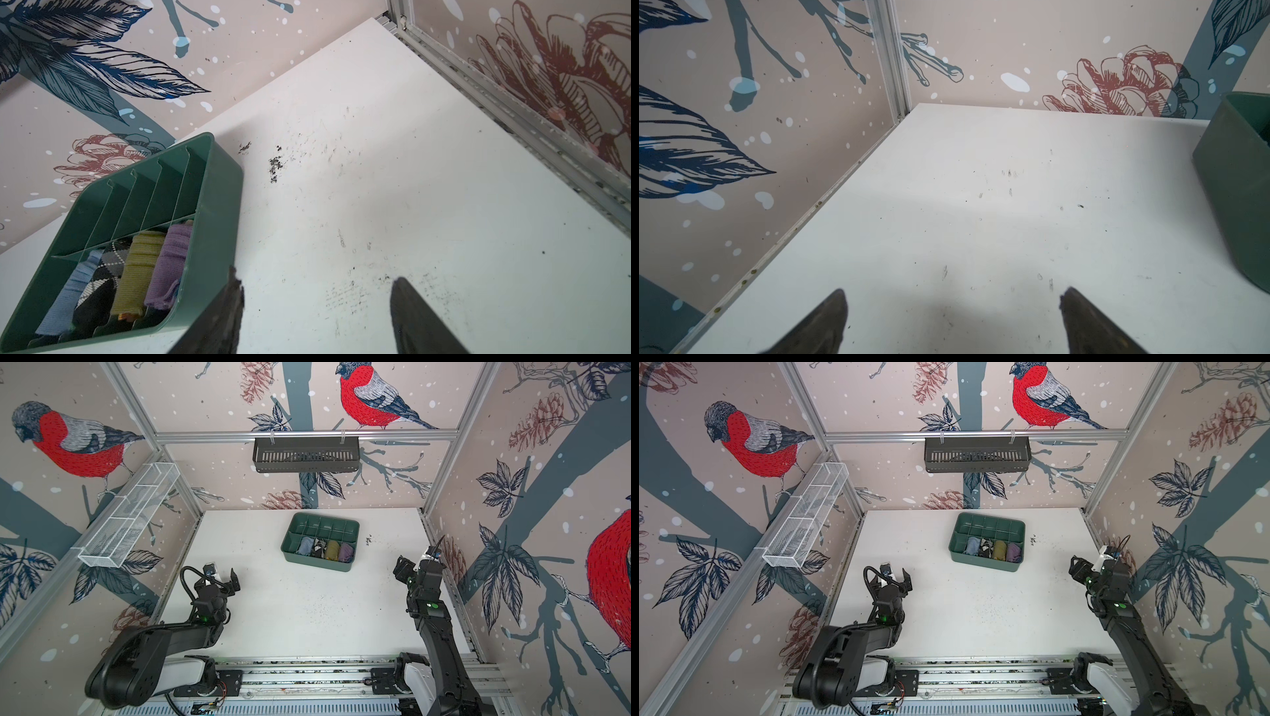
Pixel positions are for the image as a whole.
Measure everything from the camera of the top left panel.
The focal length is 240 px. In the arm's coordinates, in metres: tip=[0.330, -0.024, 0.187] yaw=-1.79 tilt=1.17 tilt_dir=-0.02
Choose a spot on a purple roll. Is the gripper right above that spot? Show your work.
Purple roll: at (169, 263)
Going straight down, the gripper lands at: (392, 322)
Error right in the image: about -0.225 m
Error up in the image: about 0.054 m
Image right, in the arm's axes = (cos(yaw), sin(yaw)) = (cos(-1.79), sin(-1.79)) = (-0.217, -0.976)
Image up, in the arm's axes = (-sin(yaw), cos(yaw)) = (0.976, -0.217)
Move = error right * image right + error up * image up = -0.225 * (-0.217, -0.976) + 0.054 * (0.976, -0.217) = (0.102, 0.208) m
New position = tip + move = (0.330, -0.024) + (0.102, 0.208) = (0.432, 0.184) m
Length of the move = sqrt(0.102^2 + 0.208^2) = 0.232 m
Lined up (within 0.02 m)? 0.232 >= 0.02, so no
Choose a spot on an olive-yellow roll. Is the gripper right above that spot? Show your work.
Olive-yellow roll: at (137, 271)
Going straight down, the gripper lands at: (392, 322)
Error right in the image: about -0.275 m
Error up in the image: about 0.051 m
Image right, in the arm's axes = (cos(yaw), sin(yaw)) = (cos(-1.79), sin(-1.79)) = (-0.217, -0.976)
Image up, in the arm's axes = (-sin(yaw), cos(yaw)) = (0.976, -0.217)
Move = error right * image right + error up * image up = -0.275 * (-0.217, -0.976) + 0.051 * (0.976, -0.217) = (0.109, 0.257) m
New position = tip + move = (0.330, -0.024) + (0.109, 0.257) = (0.439, 0.233) m
Length of the move = sqrt(0.109^2 + 0.257^2) = 0.279 m
Lined up (within 0.02 m)? 0.279 >= 0.02, so no
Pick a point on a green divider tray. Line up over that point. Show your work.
Green divider tray: at (215, 224)
Going straight down, the gripper lands at: (392, 322)
Error right in the image: about -0.192 m
Error up in the image: about 0.101 m
Image right, in the arm's axes = (cos(yaw), sin(yaw)) = (cos(-1.79), sin(-1.79)) = (-0.217, -0.976)
Image up, in the arm's axes = (-sin(yaw), cos(yaw)) = (0.976, -0.217)
Move = error right * image right + error up * image up = -0.192 * (-0.217, -0.976) + 0.101 * (0.976, -0.217) = (0.140, 0.165) m
New position = tip + move = (0.330, -0.024) + (0.140, 0.165) = (0.470, 0.141) m
Length of the move = sqrt(0.140^2 + 0.165^2) = 0.216 m
Already lined up (within 0.02 m)? 0.216 >= 0.02, so no
